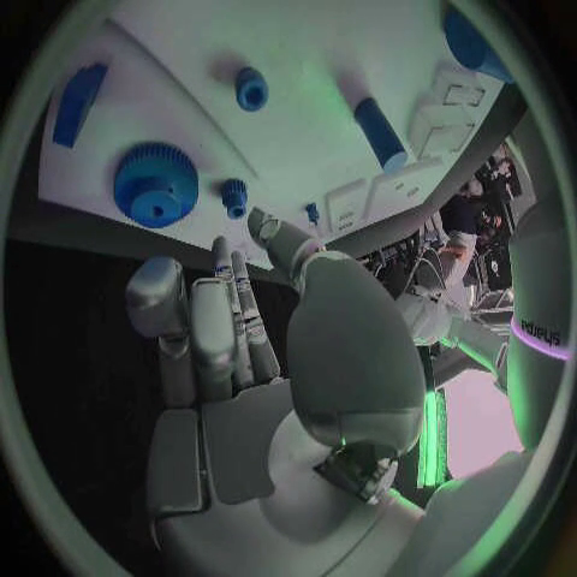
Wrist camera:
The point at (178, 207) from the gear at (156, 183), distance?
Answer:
~2.1 cm
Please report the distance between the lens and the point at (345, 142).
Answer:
~10.0 cm
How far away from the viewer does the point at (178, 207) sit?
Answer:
~9.3 cm
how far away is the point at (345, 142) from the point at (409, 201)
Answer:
~22.8 cm
